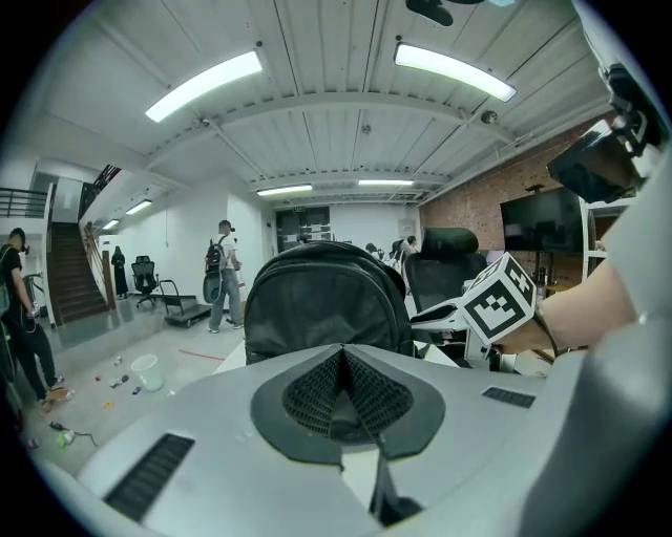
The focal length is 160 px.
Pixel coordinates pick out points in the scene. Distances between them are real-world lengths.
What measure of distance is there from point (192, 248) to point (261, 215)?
192.1 cm

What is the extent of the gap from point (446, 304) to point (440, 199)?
15.594 ft

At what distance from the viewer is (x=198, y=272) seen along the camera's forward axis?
8.659 ft

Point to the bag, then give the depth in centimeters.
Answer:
[323, 298], 19.6 centimeters

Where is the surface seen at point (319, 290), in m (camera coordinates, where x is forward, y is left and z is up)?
(0.196, 0.025, -0.028)

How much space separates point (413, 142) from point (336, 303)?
124.37 inches

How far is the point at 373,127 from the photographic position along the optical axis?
185.1cm

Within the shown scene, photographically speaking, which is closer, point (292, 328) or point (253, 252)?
point (292, 328)

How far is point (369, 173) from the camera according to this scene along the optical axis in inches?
128.18

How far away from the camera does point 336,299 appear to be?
0.645 feet

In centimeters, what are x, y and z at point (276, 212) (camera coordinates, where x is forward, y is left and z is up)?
(452.0, 193.7, 170.3)

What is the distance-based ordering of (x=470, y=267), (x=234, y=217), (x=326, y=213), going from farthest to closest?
(x=326, y=213)
(x=234, y=217)
(x=470, y=267)

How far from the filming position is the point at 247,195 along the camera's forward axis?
10.484ft

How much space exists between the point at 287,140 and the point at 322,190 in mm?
1953

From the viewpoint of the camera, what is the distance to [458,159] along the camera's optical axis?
243.4cm

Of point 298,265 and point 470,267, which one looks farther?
point 470,267

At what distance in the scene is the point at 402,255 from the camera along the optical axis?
2.09 m

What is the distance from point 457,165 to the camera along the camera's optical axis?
2.63 metres
